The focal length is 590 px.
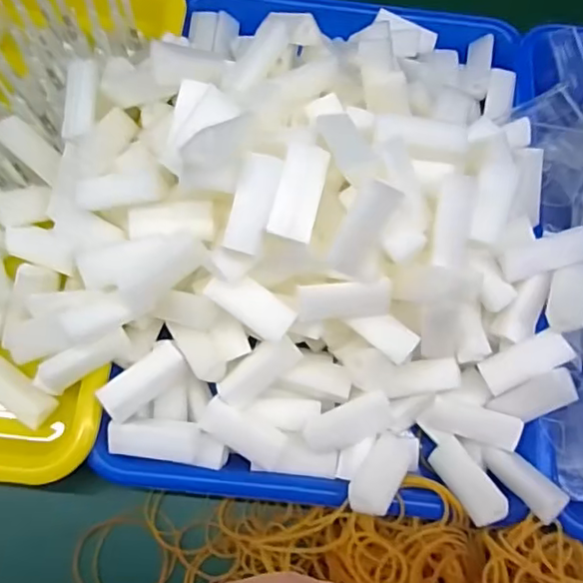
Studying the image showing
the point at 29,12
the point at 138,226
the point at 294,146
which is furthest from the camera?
the point at 29,12

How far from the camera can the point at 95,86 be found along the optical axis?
0.326 metres

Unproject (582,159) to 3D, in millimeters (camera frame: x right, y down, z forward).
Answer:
(179, -81, 363)

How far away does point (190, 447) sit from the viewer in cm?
30.6

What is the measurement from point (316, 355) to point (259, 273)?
0.071 meters

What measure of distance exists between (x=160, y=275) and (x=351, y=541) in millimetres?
161

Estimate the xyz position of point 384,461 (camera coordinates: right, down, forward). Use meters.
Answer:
(0.046, 0.085, 0.294)

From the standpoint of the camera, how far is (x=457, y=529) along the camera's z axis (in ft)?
1.001

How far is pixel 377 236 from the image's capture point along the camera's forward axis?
26.8 centimetres

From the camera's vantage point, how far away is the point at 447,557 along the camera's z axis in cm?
29.8

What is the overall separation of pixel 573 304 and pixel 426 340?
7.8 cm

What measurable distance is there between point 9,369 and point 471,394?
254 millimetres

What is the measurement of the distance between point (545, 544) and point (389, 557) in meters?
0.085

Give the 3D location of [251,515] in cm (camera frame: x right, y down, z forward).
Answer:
(-2.2, 12.2, 32.0)

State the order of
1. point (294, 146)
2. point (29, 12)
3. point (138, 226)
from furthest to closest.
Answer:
point (29, 12)
point (138, 226)
point (294, 146)

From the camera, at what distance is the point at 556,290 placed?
311mm

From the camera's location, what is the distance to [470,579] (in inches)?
11.80

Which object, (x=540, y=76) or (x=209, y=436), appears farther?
(x=540, y=76)

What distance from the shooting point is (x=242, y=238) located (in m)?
0.269

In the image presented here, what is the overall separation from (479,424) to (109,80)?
0.923 feet

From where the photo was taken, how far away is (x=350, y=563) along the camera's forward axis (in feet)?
0.940

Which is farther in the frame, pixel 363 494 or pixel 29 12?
pixel 29 12
